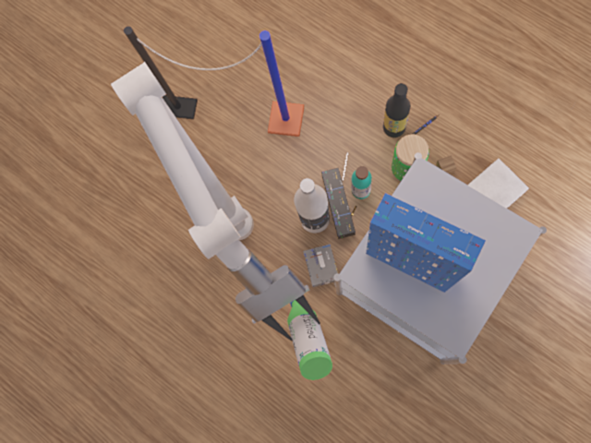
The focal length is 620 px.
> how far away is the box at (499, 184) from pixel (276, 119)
roughly 0.60m
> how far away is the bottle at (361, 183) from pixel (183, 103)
roughly 0.56m
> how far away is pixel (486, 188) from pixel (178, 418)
roughly 0.95m
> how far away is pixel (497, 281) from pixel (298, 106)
roughly 0.71m
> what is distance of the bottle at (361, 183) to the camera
1.49m, roughly.
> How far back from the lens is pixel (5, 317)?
It's roughly 1.62m from the lens.
